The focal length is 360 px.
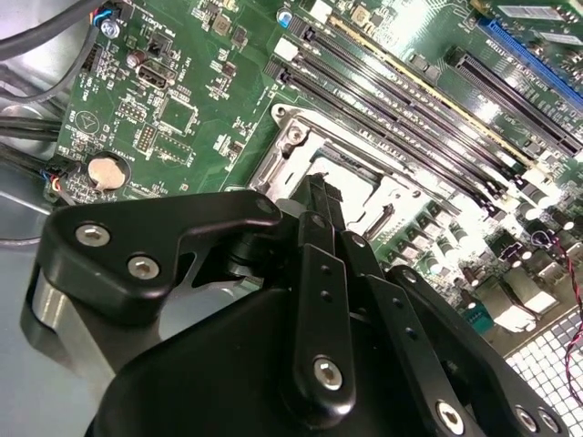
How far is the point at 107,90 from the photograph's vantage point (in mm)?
182

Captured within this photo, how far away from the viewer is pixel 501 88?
0.17 meters

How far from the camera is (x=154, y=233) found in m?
0.08

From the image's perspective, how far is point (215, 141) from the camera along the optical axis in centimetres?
19.7

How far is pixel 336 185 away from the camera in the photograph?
8.04 inches

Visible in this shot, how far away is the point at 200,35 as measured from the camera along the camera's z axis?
16.9cm

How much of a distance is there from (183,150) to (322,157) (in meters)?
0.08

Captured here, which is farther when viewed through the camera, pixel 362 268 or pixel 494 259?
pixel 494 259

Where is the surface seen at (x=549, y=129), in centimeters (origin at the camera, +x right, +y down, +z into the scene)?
(13.5, -4.5, 18.5)

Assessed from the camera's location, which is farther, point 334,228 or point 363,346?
point 334,228

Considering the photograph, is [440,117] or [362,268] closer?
[362,268]

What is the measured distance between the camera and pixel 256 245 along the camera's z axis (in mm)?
110

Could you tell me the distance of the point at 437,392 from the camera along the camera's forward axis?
7.0 cm

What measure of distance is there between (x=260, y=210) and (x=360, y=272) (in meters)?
0.04

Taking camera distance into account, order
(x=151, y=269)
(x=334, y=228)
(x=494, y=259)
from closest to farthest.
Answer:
1. (x=151, y=269)
2. (x=334, y=228)
3. (x=494, y=259)

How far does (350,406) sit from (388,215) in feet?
0.54

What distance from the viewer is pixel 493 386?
0.08 m

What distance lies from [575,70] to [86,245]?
0.19 m

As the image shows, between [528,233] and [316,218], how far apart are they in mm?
175

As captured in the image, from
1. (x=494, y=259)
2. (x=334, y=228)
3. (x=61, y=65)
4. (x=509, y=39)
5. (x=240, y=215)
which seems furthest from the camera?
(x=494, y=259)

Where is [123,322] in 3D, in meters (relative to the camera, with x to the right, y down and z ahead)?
(-0.032, 0.021, 0.070)

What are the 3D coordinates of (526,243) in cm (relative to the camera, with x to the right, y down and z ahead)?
(15.5, 1.8, 23.5)

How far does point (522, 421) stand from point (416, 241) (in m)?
0.15
